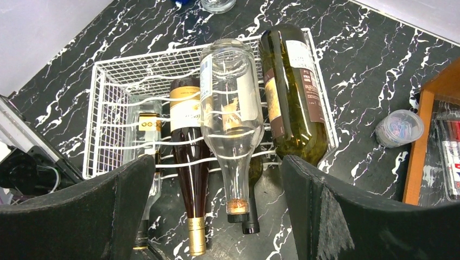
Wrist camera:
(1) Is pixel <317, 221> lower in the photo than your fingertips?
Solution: Yes.
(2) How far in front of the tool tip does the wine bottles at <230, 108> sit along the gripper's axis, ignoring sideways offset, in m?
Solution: About 0.146 m.
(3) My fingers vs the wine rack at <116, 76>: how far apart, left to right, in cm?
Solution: 20.6 cm to the left.
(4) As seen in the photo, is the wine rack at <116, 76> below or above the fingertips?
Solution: Above.
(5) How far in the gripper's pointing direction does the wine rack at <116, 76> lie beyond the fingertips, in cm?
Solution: About 29.1 cm.
